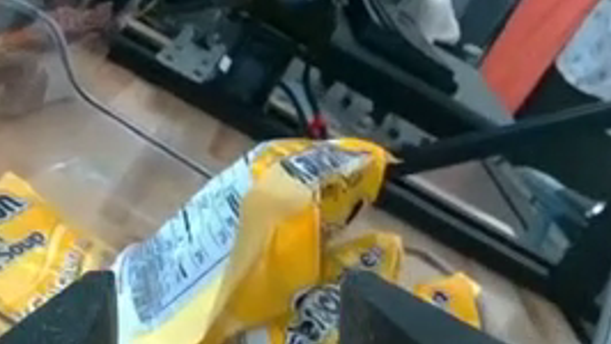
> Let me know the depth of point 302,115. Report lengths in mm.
around 696 mm
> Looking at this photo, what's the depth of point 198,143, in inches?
around 23.9 in
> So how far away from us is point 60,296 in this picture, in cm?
around 9.1 cm
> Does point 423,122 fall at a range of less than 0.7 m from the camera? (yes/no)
no
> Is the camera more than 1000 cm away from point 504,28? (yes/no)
no
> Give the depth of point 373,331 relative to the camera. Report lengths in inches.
around 3.7 in
